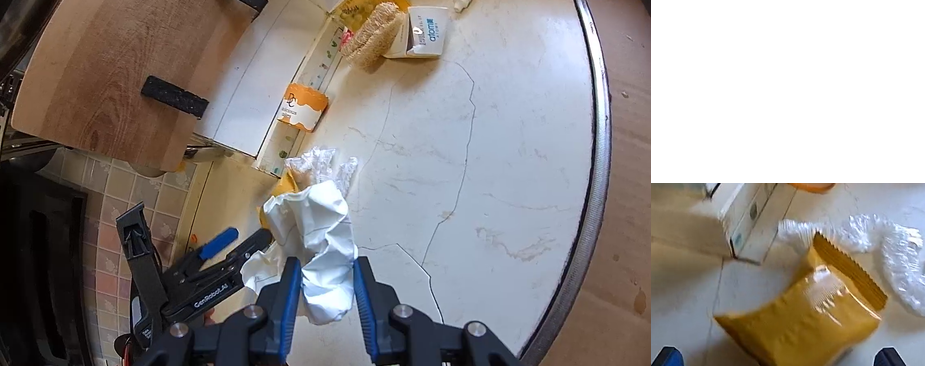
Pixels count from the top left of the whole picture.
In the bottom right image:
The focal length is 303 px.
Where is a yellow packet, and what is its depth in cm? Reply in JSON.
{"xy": [801, 328], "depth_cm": 13.9}
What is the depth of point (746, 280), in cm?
18.9
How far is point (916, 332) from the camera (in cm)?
16.1
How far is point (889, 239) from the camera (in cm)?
18.0
